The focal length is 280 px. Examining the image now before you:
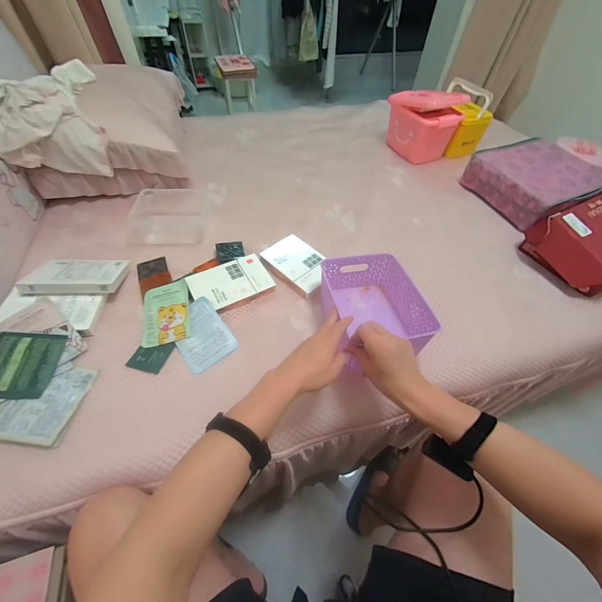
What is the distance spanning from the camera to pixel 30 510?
44.5 centimetres

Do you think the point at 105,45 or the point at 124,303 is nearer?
the point at 124,303

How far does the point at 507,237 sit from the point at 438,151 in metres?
0.471

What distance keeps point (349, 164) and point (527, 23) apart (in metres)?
1.448

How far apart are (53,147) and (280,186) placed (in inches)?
26.23

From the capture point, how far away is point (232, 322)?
663 millimetres

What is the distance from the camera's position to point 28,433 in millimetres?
481

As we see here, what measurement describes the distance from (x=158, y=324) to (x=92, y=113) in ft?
2.306

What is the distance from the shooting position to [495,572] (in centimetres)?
42.4

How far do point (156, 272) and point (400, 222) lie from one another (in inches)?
29.28

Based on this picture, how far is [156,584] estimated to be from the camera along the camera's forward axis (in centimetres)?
22.3

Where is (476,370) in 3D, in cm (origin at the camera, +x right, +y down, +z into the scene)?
(38.1, 15.2, 61.7)

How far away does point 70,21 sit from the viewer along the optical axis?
1119 mm

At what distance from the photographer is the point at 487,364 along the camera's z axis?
0.623 m

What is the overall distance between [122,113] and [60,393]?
0.858 m

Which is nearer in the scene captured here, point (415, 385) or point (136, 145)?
point (415, 385)

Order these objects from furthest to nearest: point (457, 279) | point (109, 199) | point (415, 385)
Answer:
point (109, 199), point (457, 279), point (415, 385)

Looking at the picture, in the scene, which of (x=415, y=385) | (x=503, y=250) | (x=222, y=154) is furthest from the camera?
(x=222, y=154)

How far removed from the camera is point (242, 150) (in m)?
1.172

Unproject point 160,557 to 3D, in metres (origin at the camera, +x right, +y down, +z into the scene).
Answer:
(-0.118, 0.215, 0.238)

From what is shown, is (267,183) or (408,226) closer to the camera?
(408,226)

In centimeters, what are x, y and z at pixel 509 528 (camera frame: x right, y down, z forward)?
(33.0, 36.0, 45.0)

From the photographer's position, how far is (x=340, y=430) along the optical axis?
0.551 m
